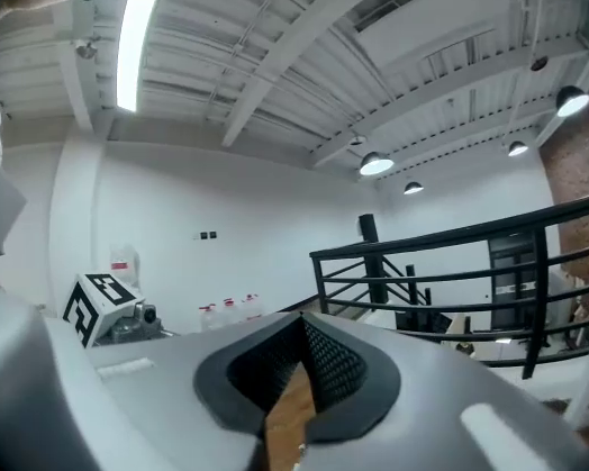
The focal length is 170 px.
As the crow flies, the surface at 257,161 to the surface at 411,201 is 5.17 m.
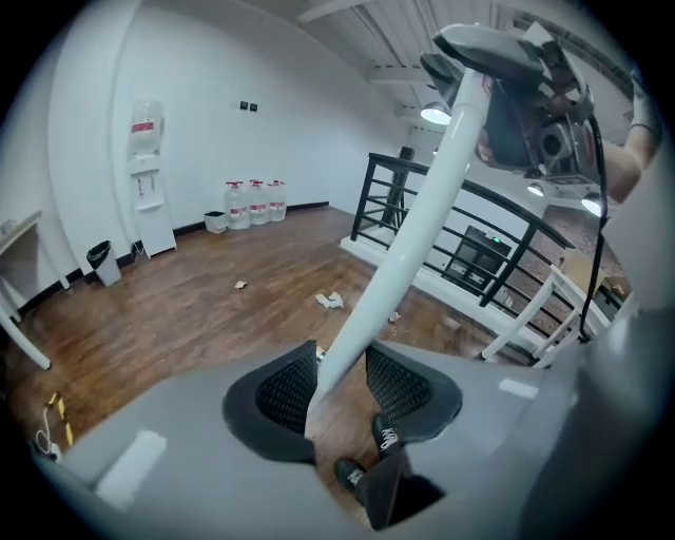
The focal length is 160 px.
As the crow flies, the surface at 228,188 to the surface at 243,185 is 0.19 m.
